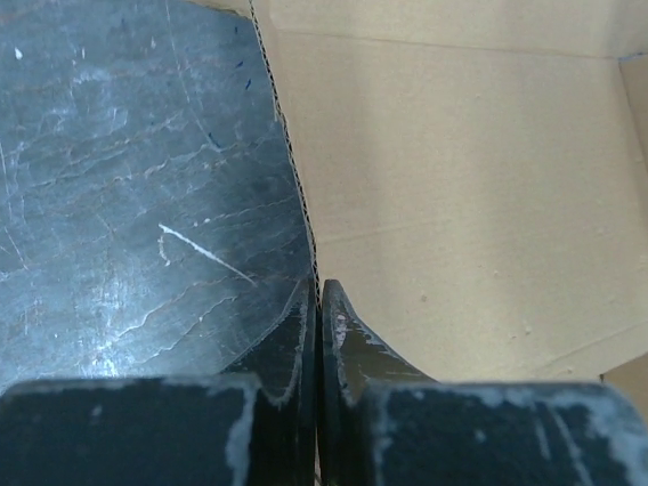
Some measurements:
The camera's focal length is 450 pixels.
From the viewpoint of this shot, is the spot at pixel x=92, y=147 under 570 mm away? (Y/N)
Y
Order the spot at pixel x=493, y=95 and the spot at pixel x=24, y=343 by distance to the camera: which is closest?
The spot at pixel x=24, y=343
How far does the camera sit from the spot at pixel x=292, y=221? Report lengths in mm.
288 mm
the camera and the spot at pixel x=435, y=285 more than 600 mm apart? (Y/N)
N
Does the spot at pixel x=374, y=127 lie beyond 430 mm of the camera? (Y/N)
N
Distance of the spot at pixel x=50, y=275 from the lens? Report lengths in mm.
249 mm
